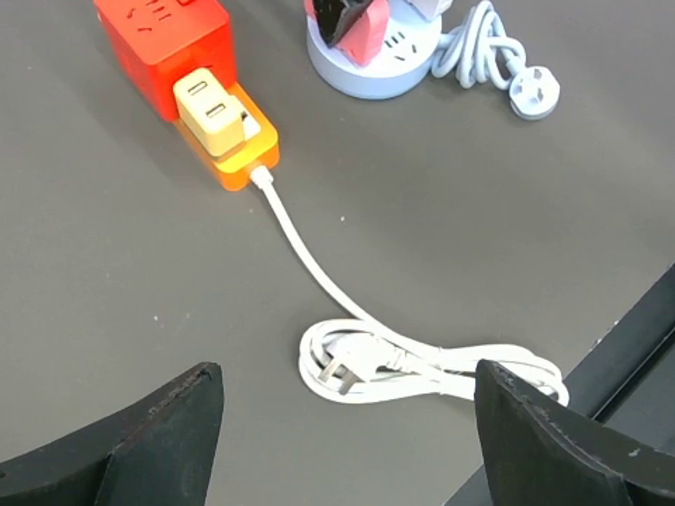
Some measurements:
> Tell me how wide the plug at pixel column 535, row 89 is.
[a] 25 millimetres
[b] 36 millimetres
b
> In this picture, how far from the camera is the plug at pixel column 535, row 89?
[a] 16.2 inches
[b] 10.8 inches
a
